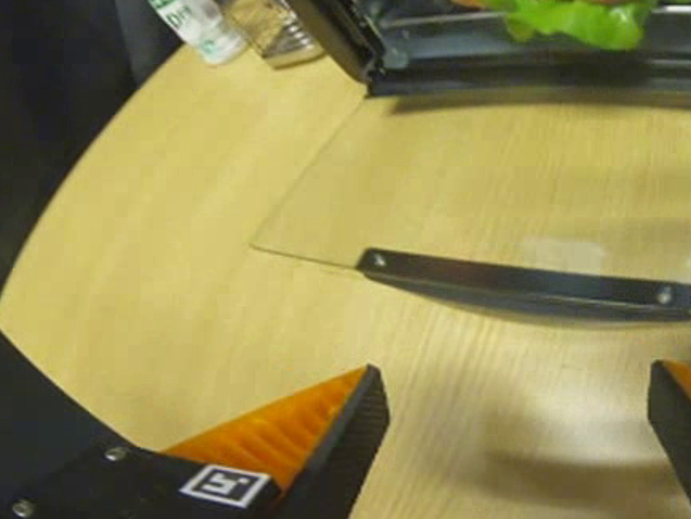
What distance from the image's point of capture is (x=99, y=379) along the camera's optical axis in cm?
36.9

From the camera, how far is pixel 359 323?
0.27 metres

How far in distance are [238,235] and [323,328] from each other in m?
0.12

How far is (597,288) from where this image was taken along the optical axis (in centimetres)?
17.9

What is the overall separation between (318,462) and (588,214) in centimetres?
19.2

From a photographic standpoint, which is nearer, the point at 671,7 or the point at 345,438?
the point at 345,438

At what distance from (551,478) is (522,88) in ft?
0.78

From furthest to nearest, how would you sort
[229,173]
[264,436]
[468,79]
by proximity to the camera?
[229,173]
[468,79]
[264,436]

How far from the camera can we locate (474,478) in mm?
205

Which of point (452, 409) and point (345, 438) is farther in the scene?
point (452, 409)

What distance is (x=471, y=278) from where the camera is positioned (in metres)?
0.21

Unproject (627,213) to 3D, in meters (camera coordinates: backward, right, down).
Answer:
(-0.221, 0.133, -0.024)

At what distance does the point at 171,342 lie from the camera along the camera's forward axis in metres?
0.34

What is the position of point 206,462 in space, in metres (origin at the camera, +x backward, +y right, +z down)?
(-0.107, -0.034, 0.051)

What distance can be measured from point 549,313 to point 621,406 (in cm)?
5.7

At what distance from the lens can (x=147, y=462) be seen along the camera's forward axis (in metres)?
0.10

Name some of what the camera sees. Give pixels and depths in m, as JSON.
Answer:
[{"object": "table", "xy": [147, 243], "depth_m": 0.420}]

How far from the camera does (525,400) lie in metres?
0.21
